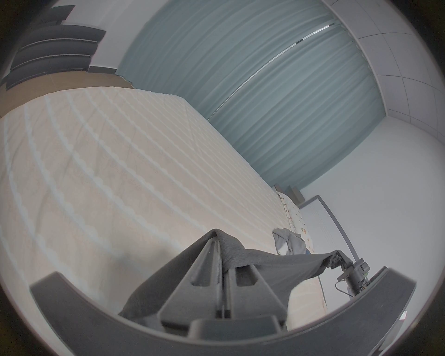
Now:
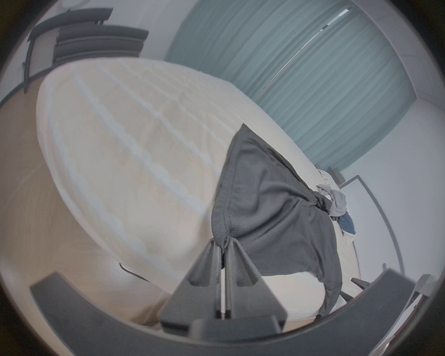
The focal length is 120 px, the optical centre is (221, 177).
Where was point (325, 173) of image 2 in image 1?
[284, 196]
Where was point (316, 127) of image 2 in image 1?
[276, 148]
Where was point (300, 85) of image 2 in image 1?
[263, 103]
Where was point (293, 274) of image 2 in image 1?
out of view
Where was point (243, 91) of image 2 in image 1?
[200, 106]
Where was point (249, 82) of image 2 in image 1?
[207, 97]
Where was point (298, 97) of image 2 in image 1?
[260, 116]
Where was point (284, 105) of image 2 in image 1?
[244, 124]
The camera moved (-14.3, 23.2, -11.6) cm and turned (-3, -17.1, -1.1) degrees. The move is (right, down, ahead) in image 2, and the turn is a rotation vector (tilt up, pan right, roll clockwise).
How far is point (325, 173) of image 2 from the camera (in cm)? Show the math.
Match in image 1: (284, 196)
Lens distortion: too large to triangulate
Estimated depth ≈ 120.1 cm
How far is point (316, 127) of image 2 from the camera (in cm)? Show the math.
Match in image 1: (276, 148)
Lens distortion: too large to triangulate
Estimated depth ≈ 124.2 cm
